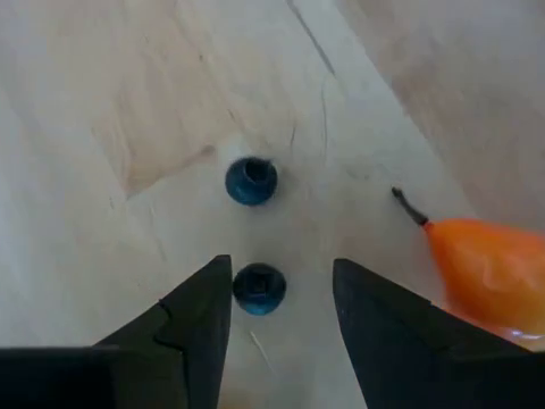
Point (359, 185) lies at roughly 0.11 metres from the camera.
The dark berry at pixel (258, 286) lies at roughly 0.11 metres from the camera.
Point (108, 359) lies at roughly 0.03 metres from the camera.
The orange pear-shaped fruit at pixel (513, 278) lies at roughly 0.09 metres from the camera.
